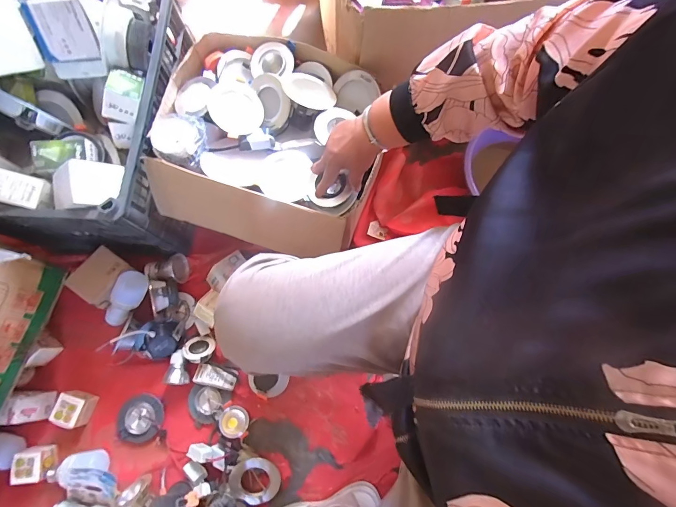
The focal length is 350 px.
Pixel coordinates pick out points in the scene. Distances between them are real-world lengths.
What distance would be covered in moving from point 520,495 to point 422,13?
0.616 metres

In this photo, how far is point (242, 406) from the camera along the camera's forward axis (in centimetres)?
74.4

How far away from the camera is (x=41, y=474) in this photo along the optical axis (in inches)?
26.43

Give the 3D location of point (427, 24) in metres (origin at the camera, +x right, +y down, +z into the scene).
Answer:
(0.143, -0.365, 0.555)

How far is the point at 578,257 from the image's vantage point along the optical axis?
194mm

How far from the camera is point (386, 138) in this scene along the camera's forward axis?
0.464 metres

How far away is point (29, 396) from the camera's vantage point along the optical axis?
27.55 inches

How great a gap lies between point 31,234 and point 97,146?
0.922ft

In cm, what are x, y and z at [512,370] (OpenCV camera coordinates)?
(10.1, 6.8, 20.3)

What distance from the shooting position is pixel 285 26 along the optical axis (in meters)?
1.028

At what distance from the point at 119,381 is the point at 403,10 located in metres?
0.927

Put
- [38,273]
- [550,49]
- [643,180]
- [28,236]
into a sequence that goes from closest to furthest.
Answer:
[643,180] → [550,49] → [38,273] → [28,236]

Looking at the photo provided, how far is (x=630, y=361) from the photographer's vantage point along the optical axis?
6.23 inches

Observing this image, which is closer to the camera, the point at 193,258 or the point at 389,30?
the point at 389,30

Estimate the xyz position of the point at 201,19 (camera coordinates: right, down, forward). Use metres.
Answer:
(-0.427, -0.733, 1.091)

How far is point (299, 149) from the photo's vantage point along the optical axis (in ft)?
2.058

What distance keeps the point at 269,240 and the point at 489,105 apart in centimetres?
41.9

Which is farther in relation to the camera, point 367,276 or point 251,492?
point 251,492

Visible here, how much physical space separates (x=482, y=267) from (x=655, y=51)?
0.146m

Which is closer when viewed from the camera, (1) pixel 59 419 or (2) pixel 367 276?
(2) pixel 367 276

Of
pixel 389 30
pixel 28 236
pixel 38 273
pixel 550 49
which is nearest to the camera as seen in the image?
pixel 550 49

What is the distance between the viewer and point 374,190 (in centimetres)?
83.0

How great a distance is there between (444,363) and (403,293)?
0.414 ft
